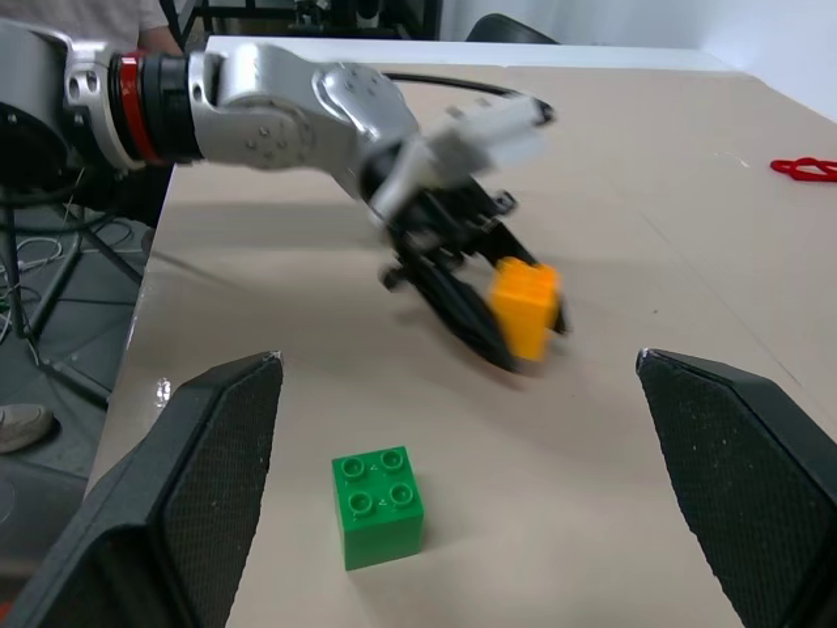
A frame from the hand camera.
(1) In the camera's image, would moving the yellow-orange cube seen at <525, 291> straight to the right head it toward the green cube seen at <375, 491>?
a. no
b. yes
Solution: a
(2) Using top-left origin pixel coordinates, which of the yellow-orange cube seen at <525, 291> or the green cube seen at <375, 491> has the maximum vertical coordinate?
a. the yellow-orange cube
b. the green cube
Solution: b
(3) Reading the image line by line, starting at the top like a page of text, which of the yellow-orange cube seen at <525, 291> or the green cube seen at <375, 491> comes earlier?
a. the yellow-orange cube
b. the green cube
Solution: a
